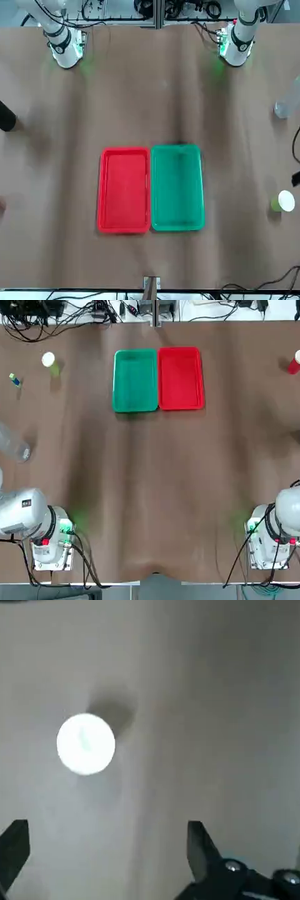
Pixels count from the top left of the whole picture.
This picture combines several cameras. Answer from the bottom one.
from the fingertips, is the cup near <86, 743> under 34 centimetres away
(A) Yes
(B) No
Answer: A
